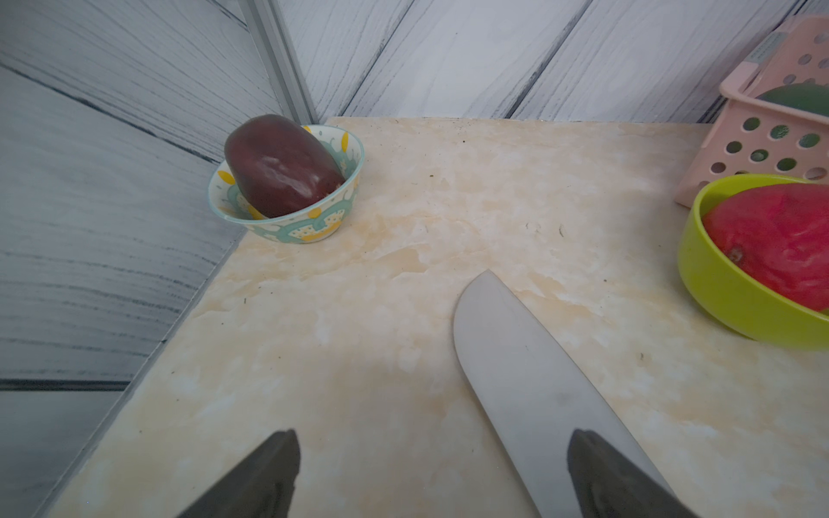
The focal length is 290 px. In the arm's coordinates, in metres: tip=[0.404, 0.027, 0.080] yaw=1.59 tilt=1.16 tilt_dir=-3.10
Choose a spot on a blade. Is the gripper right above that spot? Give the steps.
Blade: pixel (529, 380)
Going straight down, the gripper lands at: (430, 470)
Error right in the image ≈ 0.060 m
Error up in the image ≈ 0.042 m
Image right, in the arm's axes = (cos(yaw), sin(yaw)) = (cos(1.59), sin(1.59)) = (-0.019, 1.000)
Image up, in the arm's axes = (-sin(yaw), cos(yaw)) = (-1.000, -0.019)
Move = error right × image right + error up × image up = 0.060 × (-0.019, 1.000) + 0.042 × (-1.000, -0.019) = (-0.043, 0.059) m
New position = tip + move = (0.404, 0.027) + (-0.043, 0.059) = (0.361, 0.086) m
Length of the move = √((-0.043)² + 0.059²) = 0.073 m
Lined up (within 0.02 m)? 0.073 ≥ 0.02, so no
